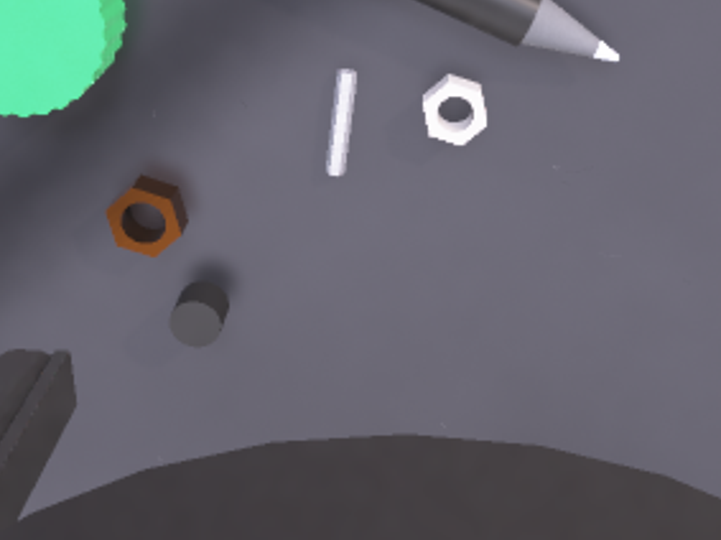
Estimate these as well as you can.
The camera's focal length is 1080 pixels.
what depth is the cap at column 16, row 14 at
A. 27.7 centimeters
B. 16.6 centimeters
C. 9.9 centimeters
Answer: A
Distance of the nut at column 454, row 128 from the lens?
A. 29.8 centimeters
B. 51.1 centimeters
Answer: A
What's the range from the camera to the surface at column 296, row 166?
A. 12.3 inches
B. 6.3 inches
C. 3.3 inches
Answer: A
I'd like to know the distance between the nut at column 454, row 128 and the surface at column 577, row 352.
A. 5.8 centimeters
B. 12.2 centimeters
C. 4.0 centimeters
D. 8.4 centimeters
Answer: D
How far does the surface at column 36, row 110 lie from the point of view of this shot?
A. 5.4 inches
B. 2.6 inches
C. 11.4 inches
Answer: C
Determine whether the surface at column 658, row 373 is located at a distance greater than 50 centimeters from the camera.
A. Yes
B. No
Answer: B
